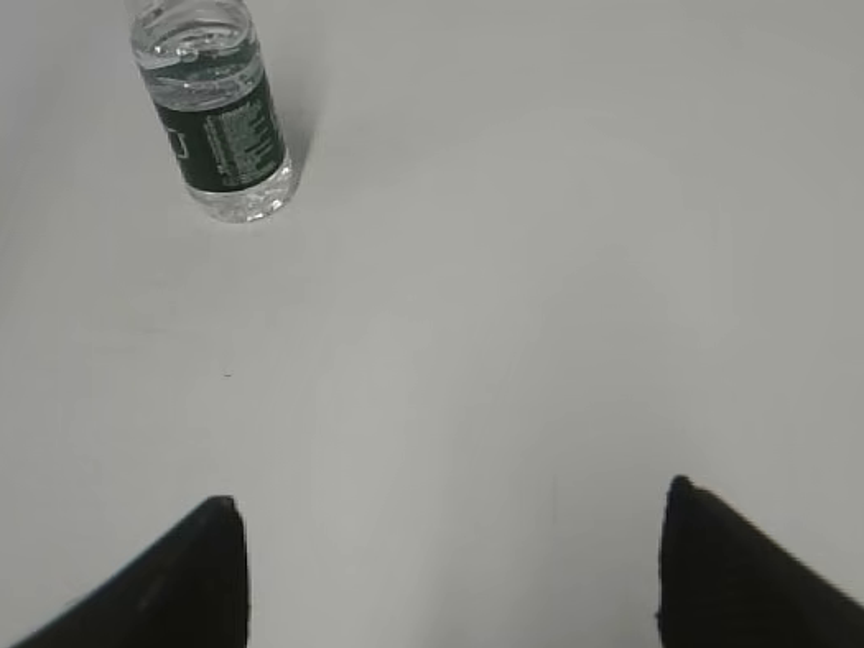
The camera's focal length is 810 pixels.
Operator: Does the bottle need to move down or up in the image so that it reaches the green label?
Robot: Down
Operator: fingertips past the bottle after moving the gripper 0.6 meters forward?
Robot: Yes
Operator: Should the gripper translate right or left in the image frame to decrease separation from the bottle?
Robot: Left
